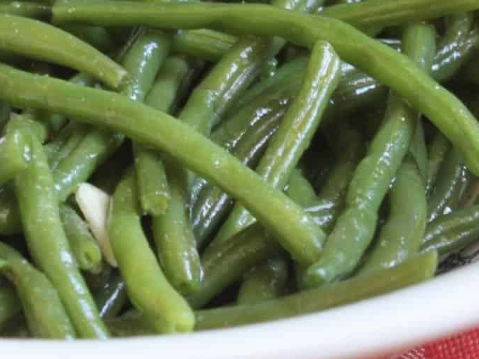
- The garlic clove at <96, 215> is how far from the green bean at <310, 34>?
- ~6.3 cm
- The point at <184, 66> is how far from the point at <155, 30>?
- ~1.0 cm
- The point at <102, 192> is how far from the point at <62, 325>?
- ~4.9 cm
